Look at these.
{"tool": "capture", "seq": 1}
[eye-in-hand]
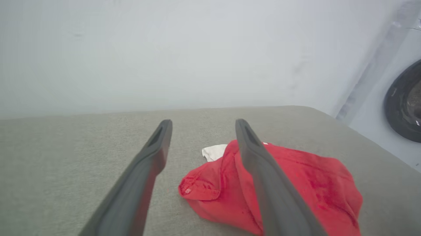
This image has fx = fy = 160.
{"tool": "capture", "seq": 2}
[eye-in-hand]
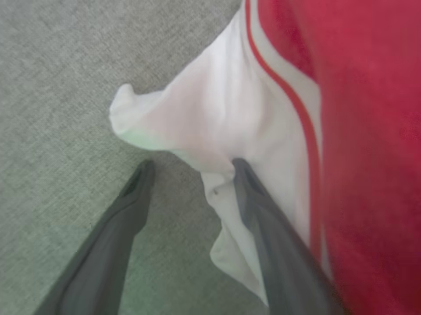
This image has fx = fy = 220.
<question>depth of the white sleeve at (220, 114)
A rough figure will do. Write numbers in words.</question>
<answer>Ten centimetres</answer>
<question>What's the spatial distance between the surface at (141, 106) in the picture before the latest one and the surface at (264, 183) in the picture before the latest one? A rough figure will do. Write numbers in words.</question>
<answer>Fifty-seven centimetres</answer>
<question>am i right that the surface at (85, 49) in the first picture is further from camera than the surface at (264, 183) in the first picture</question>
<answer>Yes</answer>
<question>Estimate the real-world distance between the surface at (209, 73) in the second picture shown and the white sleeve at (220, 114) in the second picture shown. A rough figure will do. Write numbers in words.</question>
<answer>Two centimetres</answer>
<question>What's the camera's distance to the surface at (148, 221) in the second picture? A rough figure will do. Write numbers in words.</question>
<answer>Ten centimetres</answer>
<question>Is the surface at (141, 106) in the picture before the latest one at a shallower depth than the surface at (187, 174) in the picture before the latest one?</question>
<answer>No</answer>
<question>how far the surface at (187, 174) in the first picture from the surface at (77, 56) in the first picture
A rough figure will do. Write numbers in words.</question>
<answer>Forty-six centimetres</answer>
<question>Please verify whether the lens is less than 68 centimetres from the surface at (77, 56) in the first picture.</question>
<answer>Yes</answer>
